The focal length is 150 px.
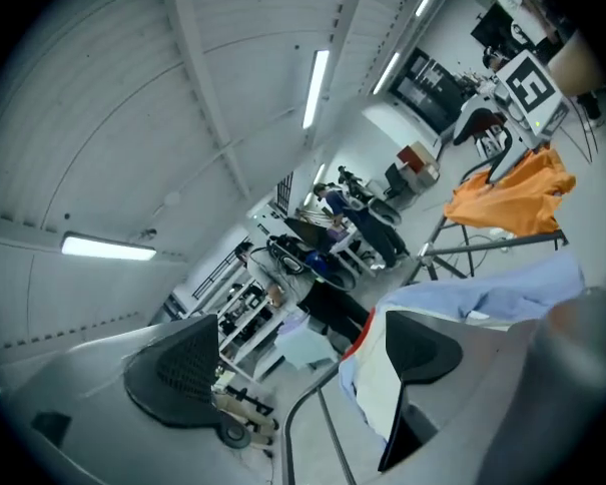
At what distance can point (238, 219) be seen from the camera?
301.1cm

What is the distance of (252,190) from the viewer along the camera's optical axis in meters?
3.113

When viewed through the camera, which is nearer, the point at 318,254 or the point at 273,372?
the point at 318,254

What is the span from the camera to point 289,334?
4.878 ft

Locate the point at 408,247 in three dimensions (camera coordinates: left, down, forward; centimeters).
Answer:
(-165.0, 7.1, 210.6)

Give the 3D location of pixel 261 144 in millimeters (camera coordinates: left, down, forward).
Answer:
(693, -1663, 2260)

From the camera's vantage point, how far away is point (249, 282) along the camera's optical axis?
2430 millimetres

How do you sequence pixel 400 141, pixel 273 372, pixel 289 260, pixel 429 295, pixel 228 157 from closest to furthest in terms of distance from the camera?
pixel 429 295, pixel 289 260, pixel 228 157, pixel 273 372, pixel 400 141

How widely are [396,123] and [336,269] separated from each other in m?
4.420

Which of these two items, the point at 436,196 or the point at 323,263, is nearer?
the point at 323,263

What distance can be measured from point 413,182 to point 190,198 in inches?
175.66

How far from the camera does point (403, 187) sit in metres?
2.955

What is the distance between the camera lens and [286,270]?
4.196 ft

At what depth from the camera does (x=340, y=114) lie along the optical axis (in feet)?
10.665

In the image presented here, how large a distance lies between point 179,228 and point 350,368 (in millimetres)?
2828

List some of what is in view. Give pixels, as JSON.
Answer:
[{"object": "blue shirt", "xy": [498, 292]}]

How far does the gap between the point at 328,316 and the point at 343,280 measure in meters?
0.365

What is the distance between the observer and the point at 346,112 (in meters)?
3.200
